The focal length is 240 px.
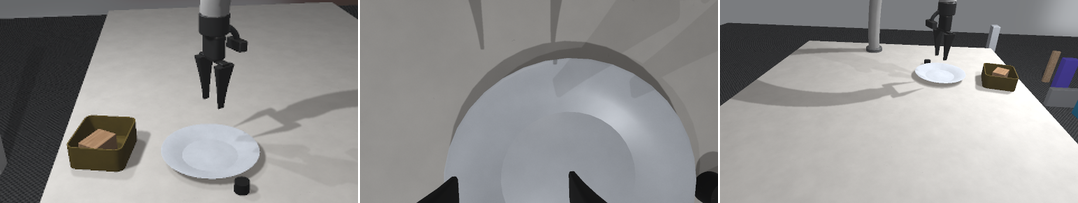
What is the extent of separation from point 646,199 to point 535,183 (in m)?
0.104

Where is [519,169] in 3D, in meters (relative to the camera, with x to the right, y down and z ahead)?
(-0.018, 0.063, 0.224)

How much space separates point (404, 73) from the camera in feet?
0.713

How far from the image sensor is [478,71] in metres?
0.220

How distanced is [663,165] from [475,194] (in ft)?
0.562

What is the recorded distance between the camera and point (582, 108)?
0.220 meters

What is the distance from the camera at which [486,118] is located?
0.208 metres

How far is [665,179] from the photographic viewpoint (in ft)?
0.724

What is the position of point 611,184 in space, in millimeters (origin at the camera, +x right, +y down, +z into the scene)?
(68, 78, 228)

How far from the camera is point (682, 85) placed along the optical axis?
22.8 centimetres

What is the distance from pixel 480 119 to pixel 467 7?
10.1cm

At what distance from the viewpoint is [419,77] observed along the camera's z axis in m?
0.218

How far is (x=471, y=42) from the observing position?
0.218 metres

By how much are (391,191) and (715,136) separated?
311mm

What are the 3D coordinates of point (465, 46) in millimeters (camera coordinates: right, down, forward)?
(-67, -50, 218)

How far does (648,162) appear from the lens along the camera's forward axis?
224 mm
